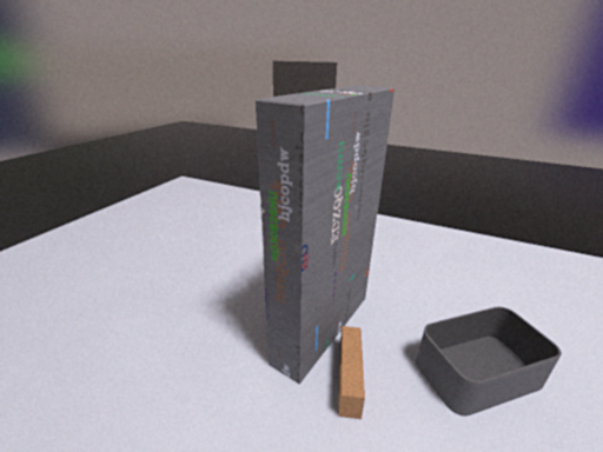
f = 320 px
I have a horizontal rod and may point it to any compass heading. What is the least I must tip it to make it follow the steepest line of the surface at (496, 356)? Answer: 0 degrees
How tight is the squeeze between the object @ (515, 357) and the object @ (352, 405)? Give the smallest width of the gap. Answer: 4.7 cm
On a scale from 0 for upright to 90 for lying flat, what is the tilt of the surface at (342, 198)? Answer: 0 degrees
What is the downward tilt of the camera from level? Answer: 28 degrees
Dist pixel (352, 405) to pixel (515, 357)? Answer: 15.6 cm
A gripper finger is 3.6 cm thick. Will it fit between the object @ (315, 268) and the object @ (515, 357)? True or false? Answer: True
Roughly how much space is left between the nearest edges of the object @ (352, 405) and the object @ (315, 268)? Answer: 0.7 cm
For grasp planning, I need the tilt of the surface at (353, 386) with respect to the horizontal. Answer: 0 degrees
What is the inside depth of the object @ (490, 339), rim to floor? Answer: 3.5 cm
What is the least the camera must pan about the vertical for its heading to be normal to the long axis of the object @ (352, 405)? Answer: 83 degrees
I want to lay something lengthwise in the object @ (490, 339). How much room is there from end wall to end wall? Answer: 8.6 cm
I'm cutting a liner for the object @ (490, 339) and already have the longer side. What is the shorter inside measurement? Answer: 5.3 cm
